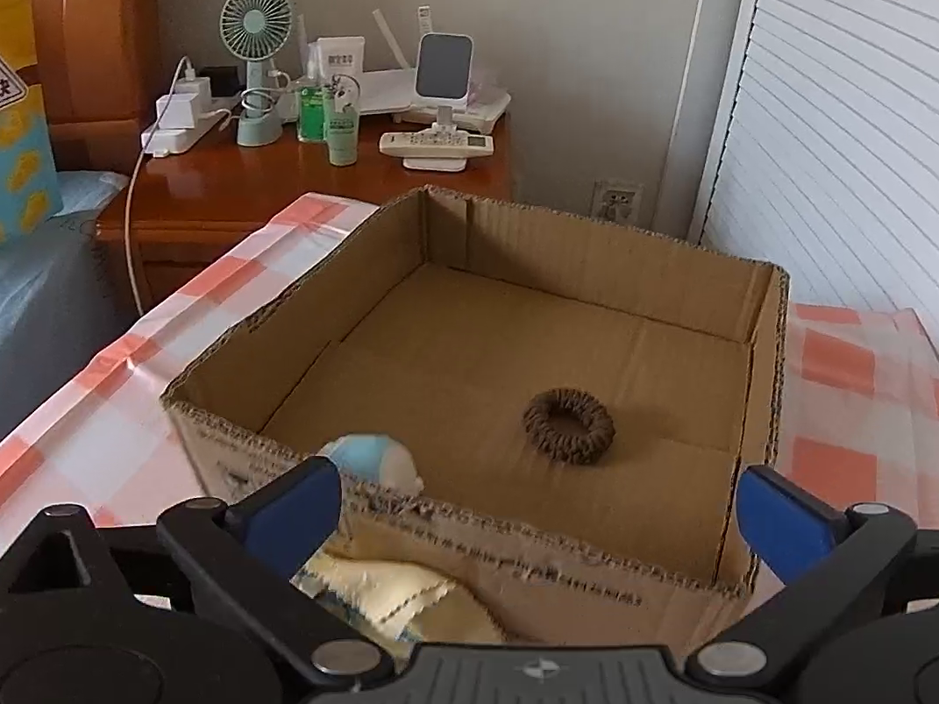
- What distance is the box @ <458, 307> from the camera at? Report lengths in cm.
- 43.3 cm
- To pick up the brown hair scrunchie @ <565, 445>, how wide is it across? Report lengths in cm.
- 4.6 cm
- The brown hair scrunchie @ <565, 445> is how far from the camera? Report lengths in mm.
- 316 mm
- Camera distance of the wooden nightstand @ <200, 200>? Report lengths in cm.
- 65.3 cm
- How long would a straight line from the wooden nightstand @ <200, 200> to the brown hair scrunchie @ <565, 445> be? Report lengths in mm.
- 555 mm
